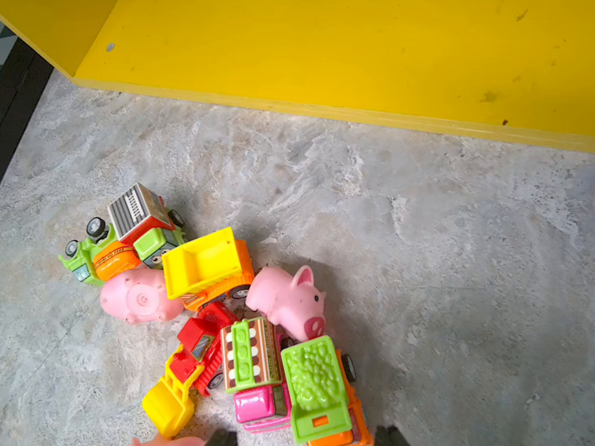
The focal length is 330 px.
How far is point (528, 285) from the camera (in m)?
0.15
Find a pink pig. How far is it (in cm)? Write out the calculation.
Position in the image: (285, 298)
Opposite edges: (258, 273), (322, 316)
Apparent size = √((322 - 258)² + (316 - 273)²) = 77 px
Real size ≈ 3.9 cm
Depth = focal length × real size / apparent size = 330 × 3.9 / 77 = 16.7 cm
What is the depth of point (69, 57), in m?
0.31
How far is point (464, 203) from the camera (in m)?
0.17
